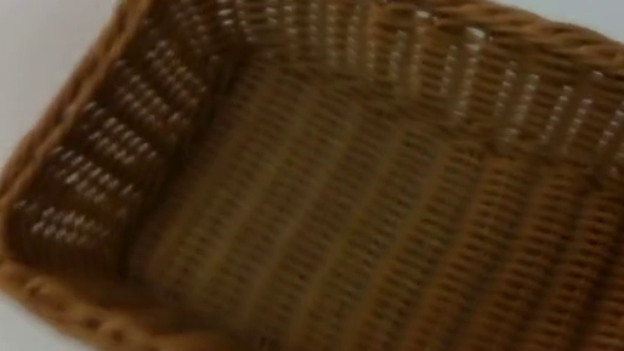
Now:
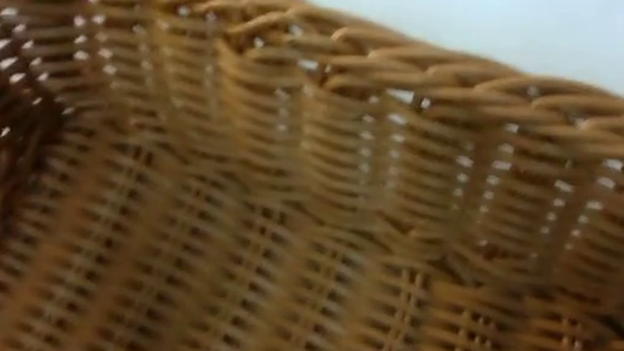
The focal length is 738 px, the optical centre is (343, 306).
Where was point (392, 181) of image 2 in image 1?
[466, 89]
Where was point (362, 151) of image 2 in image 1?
[446, 68]
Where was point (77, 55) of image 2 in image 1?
[267, 9]
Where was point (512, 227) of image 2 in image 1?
[537, 115]
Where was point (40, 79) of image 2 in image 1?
[241, 24]
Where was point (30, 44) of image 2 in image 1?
[241, 0]
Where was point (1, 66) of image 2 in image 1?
[221, 13]
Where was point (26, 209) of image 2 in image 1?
[227, 104]
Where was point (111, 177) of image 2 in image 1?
[279, 89]
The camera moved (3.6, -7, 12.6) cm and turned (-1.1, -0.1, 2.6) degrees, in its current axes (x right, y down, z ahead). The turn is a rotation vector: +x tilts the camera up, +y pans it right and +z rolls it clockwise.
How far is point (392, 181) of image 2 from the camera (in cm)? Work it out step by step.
Same point in image 1: (466, 89)
Lens distortion: small
With the camera's turn undone = (466, 89) rotated by (1.1, 0.1, -2.6) degrees = (458, 68)
Shift in y = 68 - 181 = -113 px
Pixels from centre = 68 - 306 = -238 px
Depth = (focal length * move down - pixels from centre * move ahead) / shift = (738 * (-7) - (-238) * 12.6) / (-113) = (-5166 - (-2998.8)) / (-113) = -2167.2 / (-113) = 19.2 cm
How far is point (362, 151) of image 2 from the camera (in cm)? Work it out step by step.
Same point in image 1: (446, 68)
Lens distortion: small
With the camera's turn undone = (446, 68) rotated by (1.1, 0.1, -2.6) degrees = (437, 48)
Shift in y = 48 - 151 = -103 px
Pixels from centre = 48 - 306 = -258 px
Depth = (focal length * move down - pixels from centre * move ahead) / shift = (738 * (-7) - (-258) * 12.6) / (-103) = (-5166 - (-3250.8)) / (-103) = -1915.2 / (-103) = 18.6 cm
